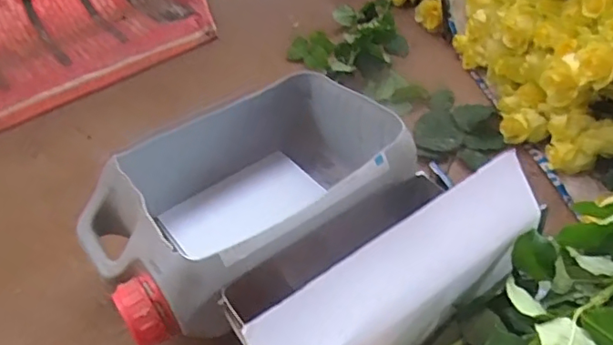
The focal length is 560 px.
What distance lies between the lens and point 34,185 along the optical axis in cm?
67.4

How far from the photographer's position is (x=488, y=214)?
0.356 metres

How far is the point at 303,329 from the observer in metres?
0.306

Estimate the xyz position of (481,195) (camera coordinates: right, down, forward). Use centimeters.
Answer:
(10.9, 1.4, 35.3)

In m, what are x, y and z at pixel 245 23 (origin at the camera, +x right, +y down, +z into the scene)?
(-0.097, -0.236, 0.895)

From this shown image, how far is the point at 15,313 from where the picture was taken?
53.7 centimetres

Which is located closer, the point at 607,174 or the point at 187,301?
the point at 187,301

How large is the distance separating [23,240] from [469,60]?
59.5 cm

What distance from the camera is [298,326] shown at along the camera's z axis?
304 millimetres

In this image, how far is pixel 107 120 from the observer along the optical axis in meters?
0.742

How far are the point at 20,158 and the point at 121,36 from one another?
28.8 cm

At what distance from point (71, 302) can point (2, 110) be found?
36.8cm

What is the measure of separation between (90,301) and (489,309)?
0.368 metres

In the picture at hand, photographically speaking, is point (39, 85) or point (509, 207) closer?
point (509, 207)

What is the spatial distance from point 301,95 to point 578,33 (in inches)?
11.65

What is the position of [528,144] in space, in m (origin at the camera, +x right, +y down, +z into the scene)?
(0.257, -0.033, 0.654)

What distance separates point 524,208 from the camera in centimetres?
37.0

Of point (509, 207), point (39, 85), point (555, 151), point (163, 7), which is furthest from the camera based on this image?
point (163, 7)

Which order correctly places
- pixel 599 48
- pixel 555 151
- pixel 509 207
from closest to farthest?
pixel 509 207 < pixel 599 48 < pixel 555 151

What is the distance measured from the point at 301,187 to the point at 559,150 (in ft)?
0.939

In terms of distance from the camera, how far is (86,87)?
78.6 centimetres

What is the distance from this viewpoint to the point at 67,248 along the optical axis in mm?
585

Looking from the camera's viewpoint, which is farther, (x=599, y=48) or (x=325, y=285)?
(x=599, y=48)
